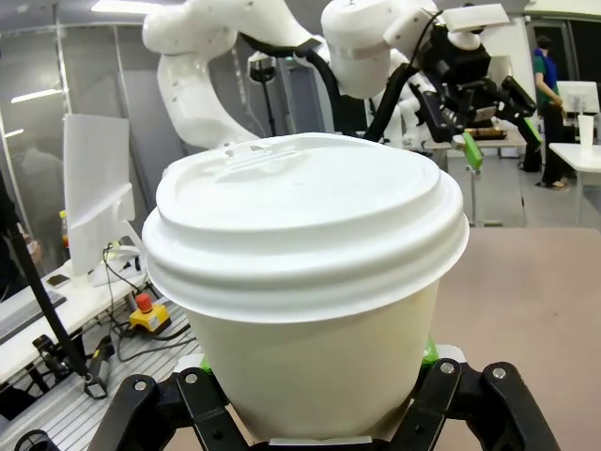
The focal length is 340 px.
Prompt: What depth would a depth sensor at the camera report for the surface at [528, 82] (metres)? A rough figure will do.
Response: 4.6

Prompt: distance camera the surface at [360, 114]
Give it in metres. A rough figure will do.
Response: 2.8

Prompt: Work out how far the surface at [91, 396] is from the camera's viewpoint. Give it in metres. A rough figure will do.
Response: 0.6

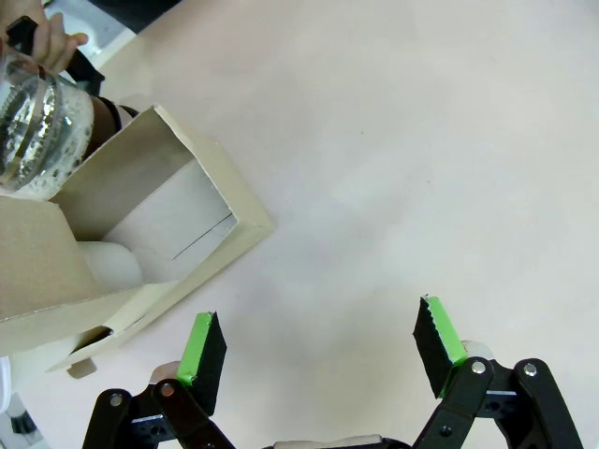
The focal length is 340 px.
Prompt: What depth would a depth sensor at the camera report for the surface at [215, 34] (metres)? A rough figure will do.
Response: 0.3

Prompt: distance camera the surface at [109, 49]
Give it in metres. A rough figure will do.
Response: 1.4

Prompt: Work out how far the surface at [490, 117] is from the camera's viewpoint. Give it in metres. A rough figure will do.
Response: 0.2

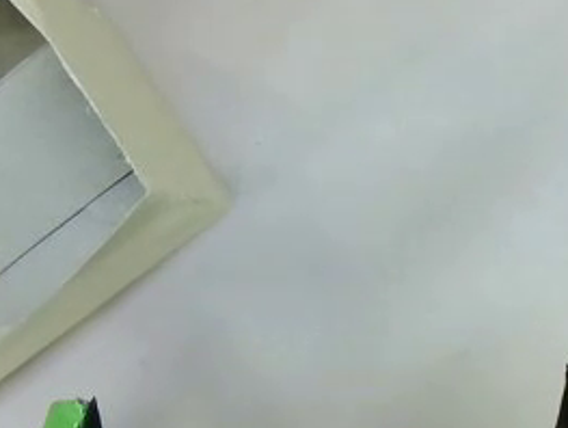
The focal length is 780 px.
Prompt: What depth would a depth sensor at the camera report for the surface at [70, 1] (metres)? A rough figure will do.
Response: 0.2

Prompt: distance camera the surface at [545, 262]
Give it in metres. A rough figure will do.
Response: 0.2

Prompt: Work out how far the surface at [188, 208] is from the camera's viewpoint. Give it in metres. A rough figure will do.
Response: 0.2

